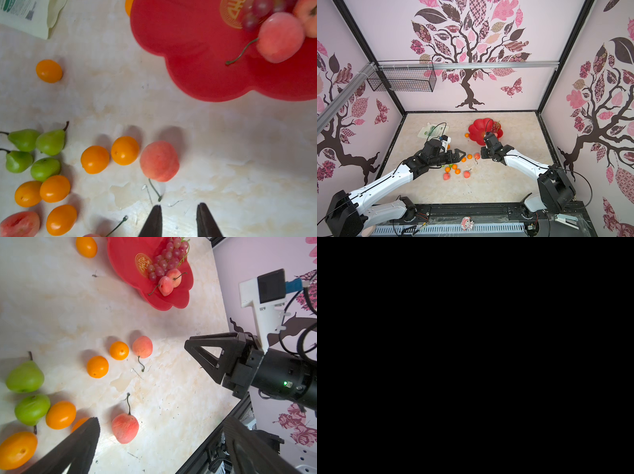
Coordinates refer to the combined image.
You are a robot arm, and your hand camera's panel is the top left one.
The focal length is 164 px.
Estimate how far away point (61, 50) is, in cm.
27.1
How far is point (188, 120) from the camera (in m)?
0.199
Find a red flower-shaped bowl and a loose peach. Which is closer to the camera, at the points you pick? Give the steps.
Red flower-shaped bowl: at (204, 56), depth ≈ 19.2 cm
Loose peach: at (159, 161), depth ≈ 16.2 cm
Compare the depths: 16.2 < 19.2
Closer: loose peach
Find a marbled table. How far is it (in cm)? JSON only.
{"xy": [280, 158], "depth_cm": 16.8}
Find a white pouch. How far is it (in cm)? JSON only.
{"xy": [24, 3], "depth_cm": 29.3}
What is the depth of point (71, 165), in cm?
23.7
